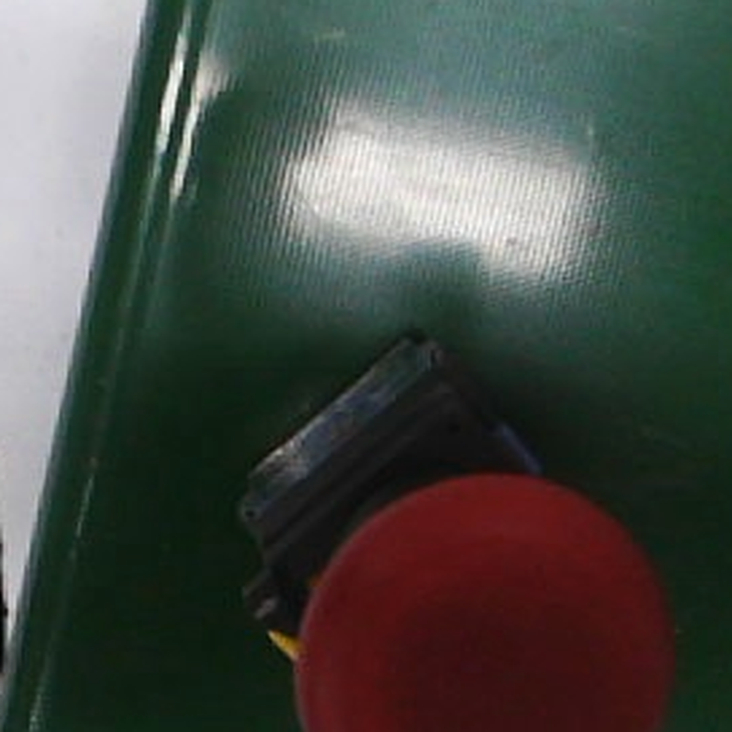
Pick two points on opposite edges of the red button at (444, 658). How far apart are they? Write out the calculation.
Actual size ≈ 3.8 cm
Opposite edges: (303, 643), (672, 684)
Apparent size = √((672 − 303)² + (684 − 643)²) = 371 px
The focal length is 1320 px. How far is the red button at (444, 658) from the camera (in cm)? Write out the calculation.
Distance from the camera = focal length × actual size / apparent size = 1320 × 3.8 / 371 = 13.5 cm
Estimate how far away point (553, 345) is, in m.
0.21
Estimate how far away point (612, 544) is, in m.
0.14
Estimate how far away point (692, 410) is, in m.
0.21
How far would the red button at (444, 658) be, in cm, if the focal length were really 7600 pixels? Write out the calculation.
Distance from the camera = focal length × actual size / apparent size = 7600 × 3.8 / 371 = 77.8 cm
